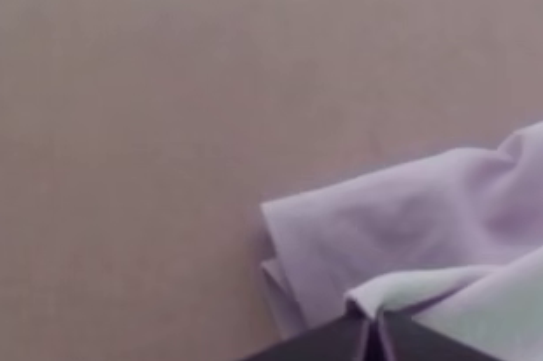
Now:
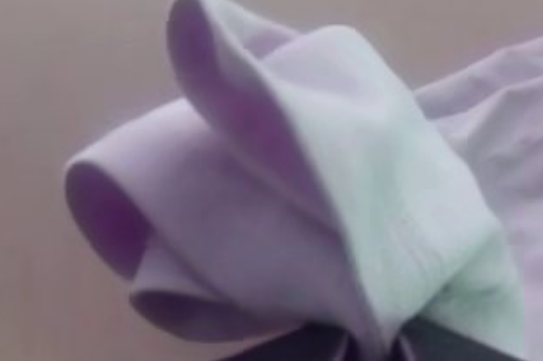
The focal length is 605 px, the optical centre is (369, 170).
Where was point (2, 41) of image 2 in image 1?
out of view
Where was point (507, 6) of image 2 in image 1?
out of view
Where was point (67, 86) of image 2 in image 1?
out of view
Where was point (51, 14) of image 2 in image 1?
out of view
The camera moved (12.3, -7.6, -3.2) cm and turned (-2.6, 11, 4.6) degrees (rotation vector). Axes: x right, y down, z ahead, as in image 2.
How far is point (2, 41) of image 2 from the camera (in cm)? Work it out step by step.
Match in image 1: out of view, so can't triangulate
Estimated depth ~ 28.0 cm
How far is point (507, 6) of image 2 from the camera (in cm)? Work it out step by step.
Match in image 1: out of view, so can't triangulate
Estimated depth ~ 40.1 cm
